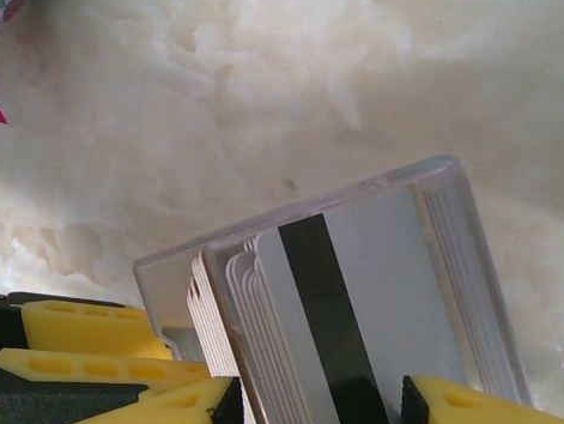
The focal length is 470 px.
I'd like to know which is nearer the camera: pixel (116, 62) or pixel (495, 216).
Pixel (495, 216).
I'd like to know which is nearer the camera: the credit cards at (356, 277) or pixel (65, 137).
The credit cards at (356, 277).
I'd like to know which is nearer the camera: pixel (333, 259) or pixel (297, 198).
Pixel (333, 259).
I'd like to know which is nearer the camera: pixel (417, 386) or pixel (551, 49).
Pixel (417, 386).
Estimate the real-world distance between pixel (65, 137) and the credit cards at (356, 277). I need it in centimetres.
16.3 cm.
